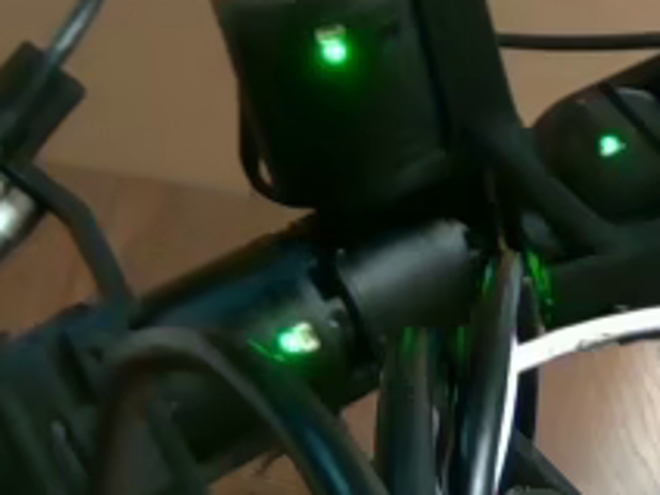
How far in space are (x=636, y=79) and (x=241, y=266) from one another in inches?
5.25

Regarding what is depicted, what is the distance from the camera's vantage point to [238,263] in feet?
0.953

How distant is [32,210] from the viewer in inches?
10.77

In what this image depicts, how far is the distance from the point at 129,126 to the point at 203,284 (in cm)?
68.2

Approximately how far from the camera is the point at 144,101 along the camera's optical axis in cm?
92.8

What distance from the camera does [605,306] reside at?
0.889ft

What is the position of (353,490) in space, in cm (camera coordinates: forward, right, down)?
(8.1, 0.2, 1.9)

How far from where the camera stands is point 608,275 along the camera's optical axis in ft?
0.881

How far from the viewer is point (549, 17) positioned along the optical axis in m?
0.852

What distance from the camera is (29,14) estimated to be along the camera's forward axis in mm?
902

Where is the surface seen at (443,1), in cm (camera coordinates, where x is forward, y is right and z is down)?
(25.5, 2.9, -6.3)

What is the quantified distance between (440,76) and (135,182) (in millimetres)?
724

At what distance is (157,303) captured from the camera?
0.280 meters

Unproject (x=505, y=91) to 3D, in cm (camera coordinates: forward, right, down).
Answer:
(26.9, 4.8, -4.2)

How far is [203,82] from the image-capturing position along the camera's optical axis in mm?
915

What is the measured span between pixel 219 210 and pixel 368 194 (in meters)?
0.668
